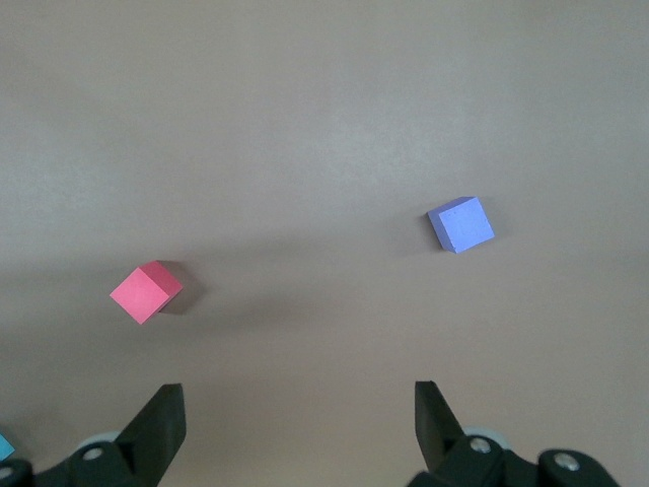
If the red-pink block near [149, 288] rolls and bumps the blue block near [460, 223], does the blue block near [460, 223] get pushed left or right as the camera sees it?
right

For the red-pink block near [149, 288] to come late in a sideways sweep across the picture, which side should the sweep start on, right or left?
right

